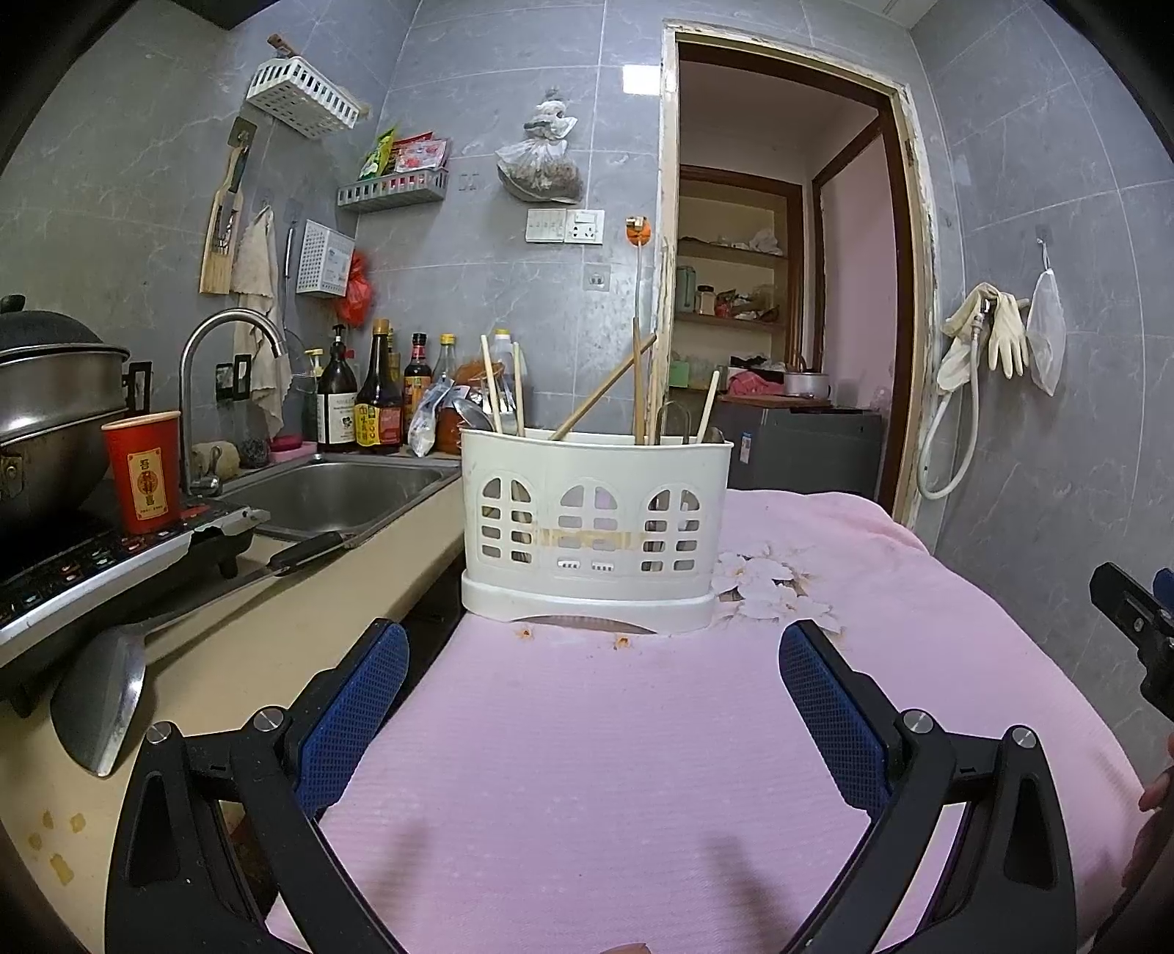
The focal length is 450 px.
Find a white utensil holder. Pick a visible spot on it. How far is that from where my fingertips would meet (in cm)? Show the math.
Where the fingertips would meet: at (588, 612), depth: about 13.1 cm
White utensil holder: at (605, 528), depth: about 28.3 cm
Forward = object depth - fingertip depth = 28.3 - 13.1 = 15.2 cm
Right of the fingertips: about 1.0 cm
Down from the fingertips: about -1.4 cm
Total distance = sqrt(forward^2 + right^2 + down^2) = sqrt(15.2^2 + 1.0^2 + (-1.4)^2) = 15.3 cm
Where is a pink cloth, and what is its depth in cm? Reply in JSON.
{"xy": [564, 789], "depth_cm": 16.4}
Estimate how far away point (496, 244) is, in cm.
89.3
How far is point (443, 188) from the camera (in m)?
0.839
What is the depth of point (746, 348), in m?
2.187
